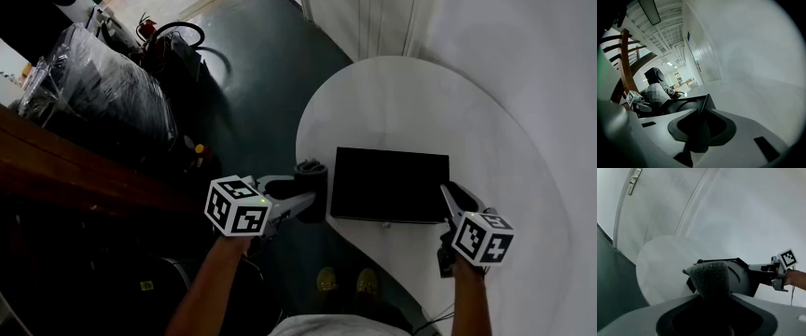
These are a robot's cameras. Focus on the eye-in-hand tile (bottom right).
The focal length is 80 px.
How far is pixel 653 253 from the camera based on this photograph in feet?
0.889

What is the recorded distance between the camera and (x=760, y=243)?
60.4 cm

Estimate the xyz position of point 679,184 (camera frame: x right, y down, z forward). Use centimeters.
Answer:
(-21.8, -60.6, 64.3)

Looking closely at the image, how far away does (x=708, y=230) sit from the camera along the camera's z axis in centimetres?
69.5

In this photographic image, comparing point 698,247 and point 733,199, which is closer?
point 698,247

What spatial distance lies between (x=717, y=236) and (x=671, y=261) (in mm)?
492

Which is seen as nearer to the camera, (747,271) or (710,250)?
(747,271)

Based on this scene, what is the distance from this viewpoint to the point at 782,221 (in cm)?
51.2

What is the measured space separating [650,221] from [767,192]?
3.740 ft

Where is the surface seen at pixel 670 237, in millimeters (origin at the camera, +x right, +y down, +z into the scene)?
(-159, -74, 434)

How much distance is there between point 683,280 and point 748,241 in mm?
612

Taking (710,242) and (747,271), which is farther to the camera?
(710,242)

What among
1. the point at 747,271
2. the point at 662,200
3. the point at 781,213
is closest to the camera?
the point at 747,271

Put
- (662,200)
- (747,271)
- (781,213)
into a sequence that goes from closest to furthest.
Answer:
(747,271)
(781,213)
(662,200)

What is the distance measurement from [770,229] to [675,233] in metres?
0.857

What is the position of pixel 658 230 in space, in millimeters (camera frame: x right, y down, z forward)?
(-443, -216, 821)

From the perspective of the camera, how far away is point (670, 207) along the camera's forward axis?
0.723m

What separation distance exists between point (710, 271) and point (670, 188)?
89.9cm

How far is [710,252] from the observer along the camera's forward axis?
0.530 m

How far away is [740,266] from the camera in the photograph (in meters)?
0.307

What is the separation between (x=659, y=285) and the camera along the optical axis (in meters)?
0.189

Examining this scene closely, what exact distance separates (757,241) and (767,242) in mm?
98

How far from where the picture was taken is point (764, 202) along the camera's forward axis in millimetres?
513
